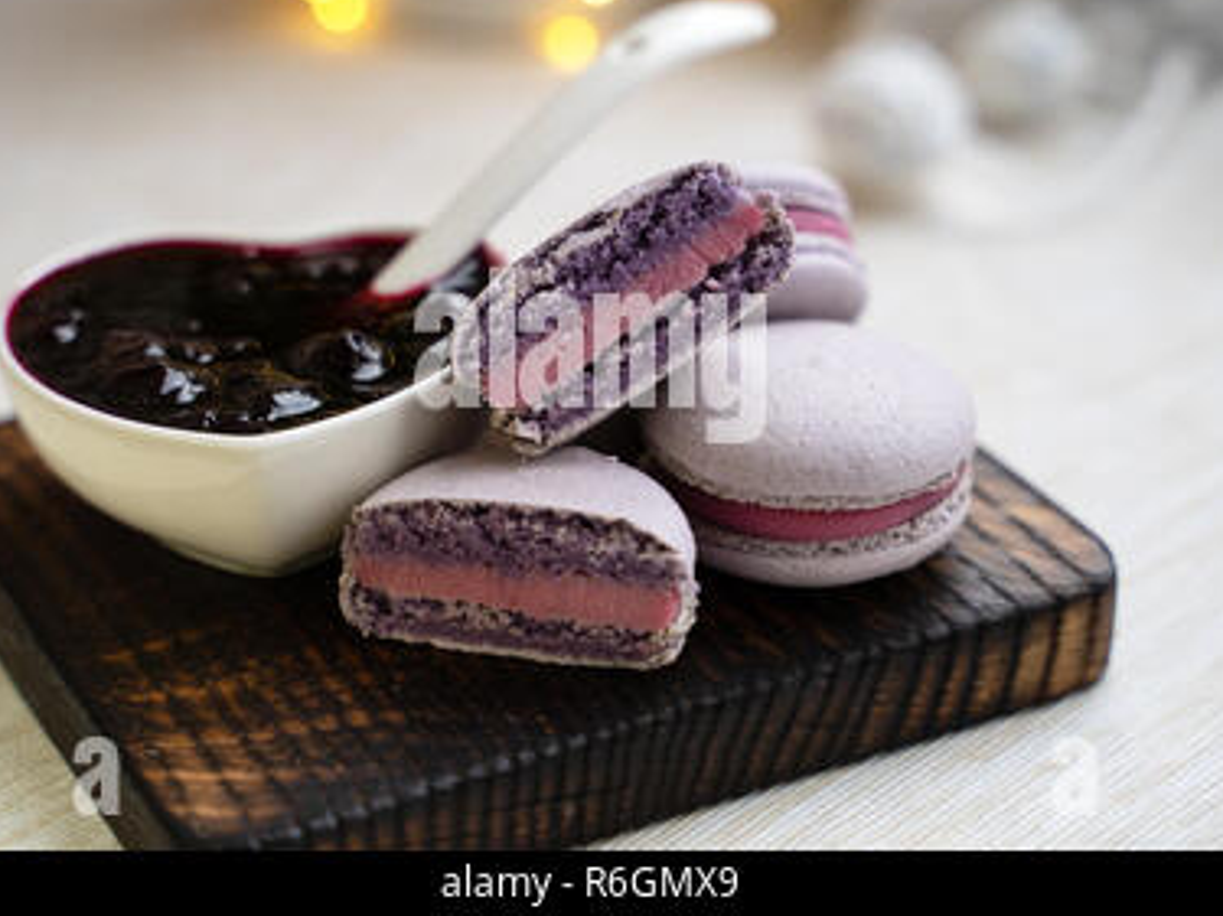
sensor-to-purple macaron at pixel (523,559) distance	37.9cm
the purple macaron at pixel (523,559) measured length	4.7cm
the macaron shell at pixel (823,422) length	4.6cm
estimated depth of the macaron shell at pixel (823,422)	39.1cm
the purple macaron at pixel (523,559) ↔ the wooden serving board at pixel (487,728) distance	2.3cm
